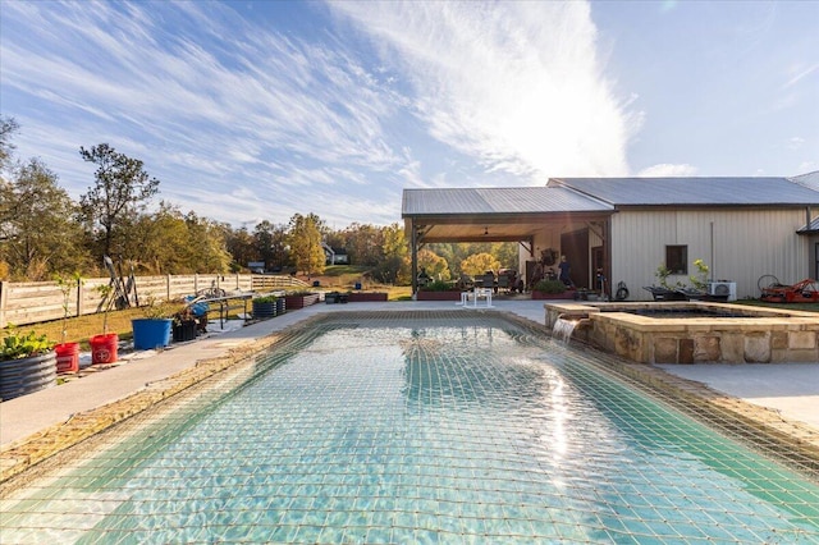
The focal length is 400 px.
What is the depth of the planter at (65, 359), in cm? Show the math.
Opposite edges: (67, 342), (67, 373)
Physical size ≈ 36.1 cm
Size in pixels = 373 − 342 = 31 px
Distance from the camera = focal length × physical size ÷ size in pixels = 400 × 36.1 ÷ 31 = 465.8 cm
